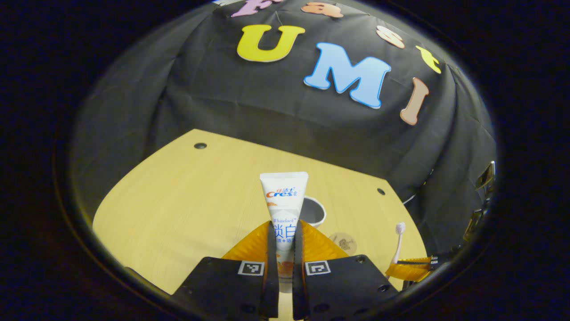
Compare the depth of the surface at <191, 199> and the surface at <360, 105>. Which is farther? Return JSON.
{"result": "surface at <360, 105>"}
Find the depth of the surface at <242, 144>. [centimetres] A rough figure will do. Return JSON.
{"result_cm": 66}
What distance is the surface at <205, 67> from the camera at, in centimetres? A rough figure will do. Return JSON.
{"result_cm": 45}
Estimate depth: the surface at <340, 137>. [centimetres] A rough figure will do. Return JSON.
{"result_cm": 63}
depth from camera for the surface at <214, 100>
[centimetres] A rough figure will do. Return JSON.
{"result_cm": 57}
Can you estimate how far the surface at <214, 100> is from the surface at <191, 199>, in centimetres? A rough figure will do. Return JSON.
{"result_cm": 54}
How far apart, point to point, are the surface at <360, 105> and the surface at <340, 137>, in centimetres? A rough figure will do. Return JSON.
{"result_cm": 19}
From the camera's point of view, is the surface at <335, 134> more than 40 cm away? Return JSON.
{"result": true}
